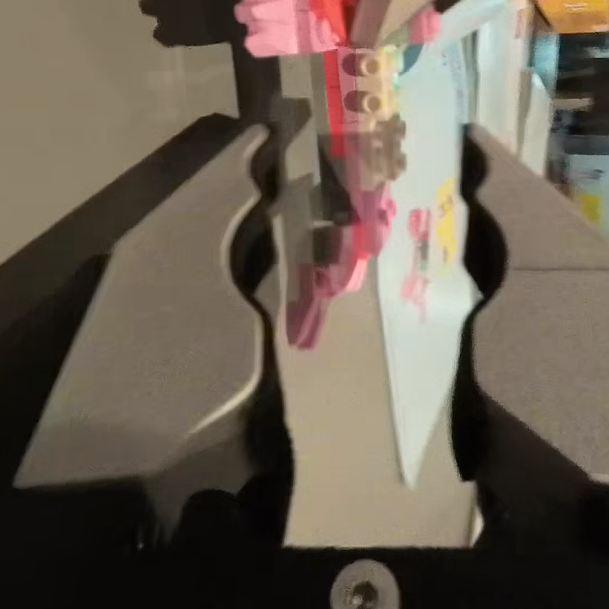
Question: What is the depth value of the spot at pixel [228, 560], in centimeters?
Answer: 5.9 cm from the camera.

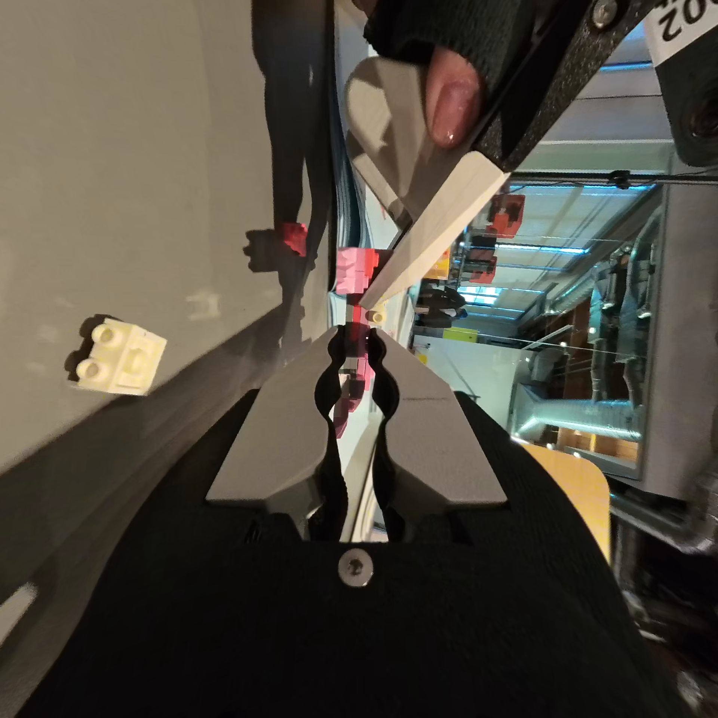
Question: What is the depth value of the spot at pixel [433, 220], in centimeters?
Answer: 10.1 cm from the camera.

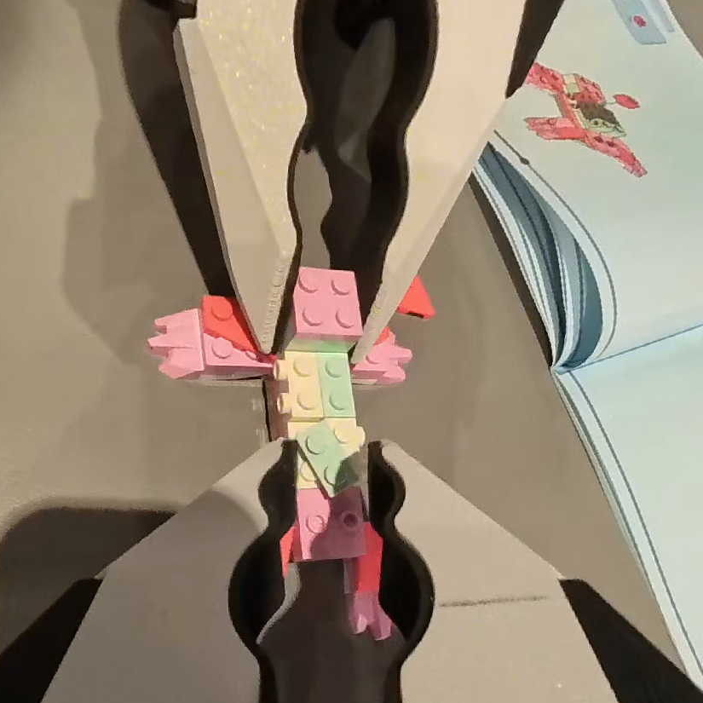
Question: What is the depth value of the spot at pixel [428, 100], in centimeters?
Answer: 15.7 cm from the camera.

